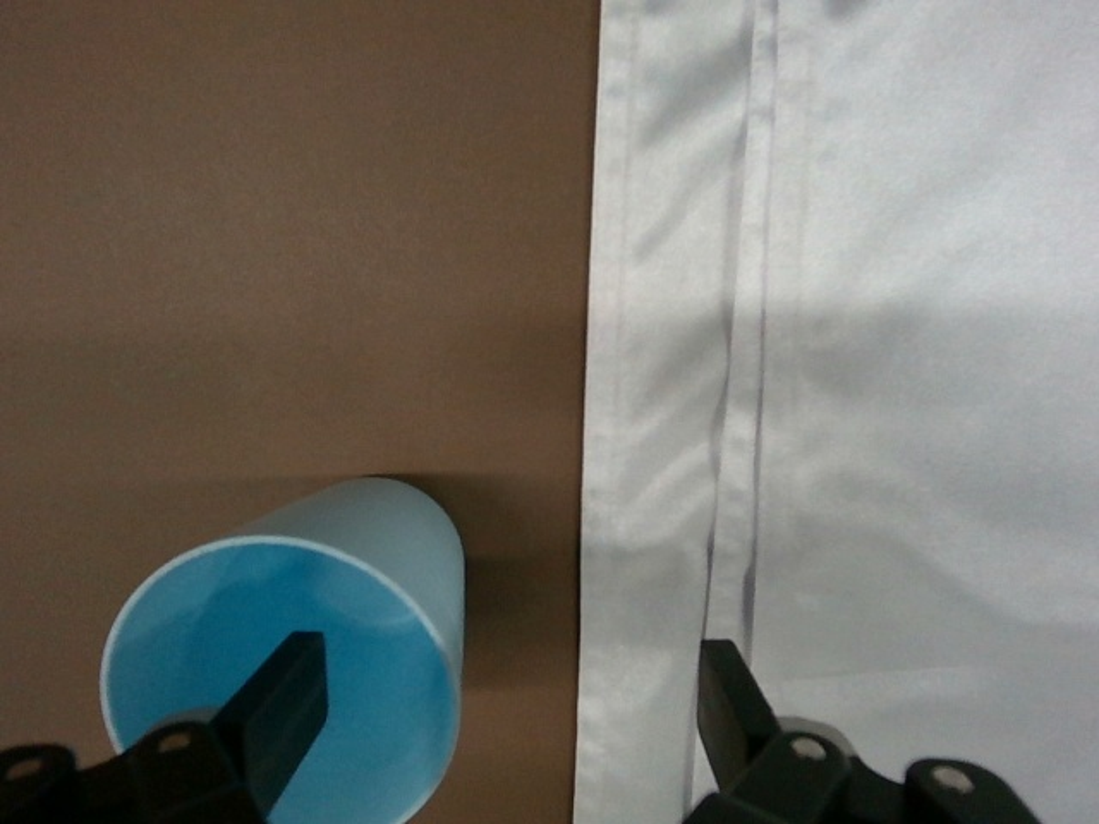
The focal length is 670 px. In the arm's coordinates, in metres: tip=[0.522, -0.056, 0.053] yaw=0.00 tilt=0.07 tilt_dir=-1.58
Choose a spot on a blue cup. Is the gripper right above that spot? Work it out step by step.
Blue cup: pixel (397, 550)
Spot straight below the gripper: (524, 577)
Gap right in the picture ≈ -0.026 m
Gap up in the picture ≈ 0.032 m
Picture right, in the arm's axes = (cos(yaw), sin(yaw)) = (cos(0.00), sin(0.00)) = (1.000, 0.000)
Picture up, in the arm's axes = (-sin(yaw), cos(yaw)) = (0.000, 1.000)
Move = gap right · picture right + gap up · picture up = -0.026 · (1.000, 0.000) + 0.032 · (0.000, 1.000) = (-0.026, 0.032) m
Goal = tip + move = (0.522, -0.056) + (-0.026, 0.032) = (0.496, -0.024) m
Length of the move = √((-0.026)² + 0.032²) = 0.041 m
Lined up (within 0.02 m)? 0.041 ≥ 0.02, so no
